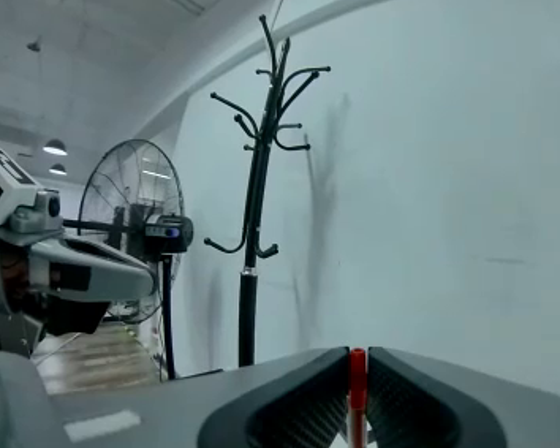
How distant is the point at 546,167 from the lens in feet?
1.066

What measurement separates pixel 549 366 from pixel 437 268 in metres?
0.380

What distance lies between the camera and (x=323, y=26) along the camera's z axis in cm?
94.7

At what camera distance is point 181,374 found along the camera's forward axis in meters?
1.445

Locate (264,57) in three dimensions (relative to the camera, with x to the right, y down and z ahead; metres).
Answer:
(-0.131, -0.910, 1.218)

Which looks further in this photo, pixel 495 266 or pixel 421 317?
pixel 421 317

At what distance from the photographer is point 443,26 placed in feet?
1.785

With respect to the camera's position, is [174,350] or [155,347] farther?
[155,347]

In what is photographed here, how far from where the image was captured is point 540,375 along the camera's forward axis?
27.1cm

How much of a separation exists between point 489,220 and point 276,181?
0.758 m

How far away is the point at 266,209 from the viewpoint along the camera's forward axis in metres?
0.977

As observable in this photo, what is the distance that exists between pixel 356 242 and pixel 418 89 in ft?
1.707

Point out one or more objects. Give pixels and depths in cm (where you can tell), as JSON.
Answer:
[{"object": "fan", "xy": [140, 203]}, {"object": "black coat stand", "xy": [257, 198], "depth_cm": 68.2}]

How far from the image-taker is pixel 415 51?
612 millimetres

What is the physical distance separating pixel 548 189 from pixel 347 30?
976 millimetres

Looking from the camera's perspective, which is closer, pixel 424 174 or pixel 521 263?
pixel 521 263

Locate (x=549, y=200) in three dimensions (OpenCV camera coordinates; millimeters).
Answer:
(599, -63, 316)

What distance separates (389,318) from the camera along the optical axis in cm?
57.2
